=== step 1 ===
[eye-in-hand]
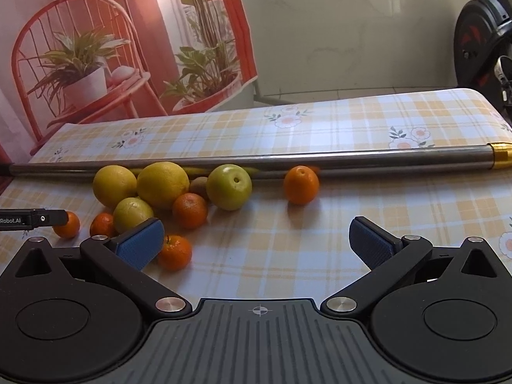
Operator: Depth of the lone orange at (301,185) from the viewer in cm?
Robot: 27.5 centimetres
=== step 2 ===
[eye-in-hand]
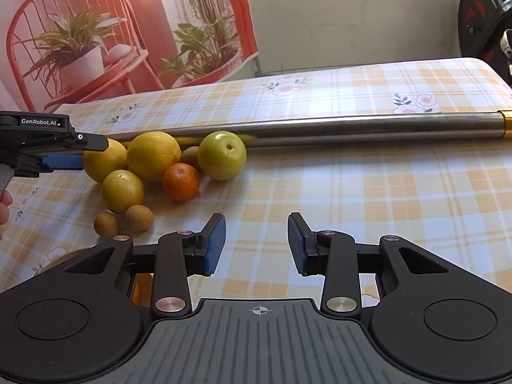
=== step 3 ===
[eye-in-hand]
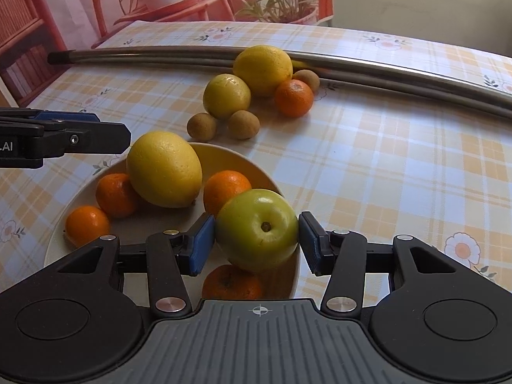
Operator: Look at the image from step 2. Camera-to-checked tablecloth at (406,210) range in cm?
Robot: 21.2 centimetres
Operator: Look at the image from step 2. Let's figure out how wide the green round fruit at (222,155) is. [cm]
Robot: 4.7 centimetres
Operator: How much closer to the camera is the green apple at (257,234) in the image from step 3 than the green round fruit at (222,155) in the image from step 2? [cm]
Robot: 14.0 centimetres
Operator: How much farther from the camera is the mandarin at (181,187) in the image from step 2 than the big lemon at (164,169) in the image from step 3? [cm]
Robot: 7.1 centimetres
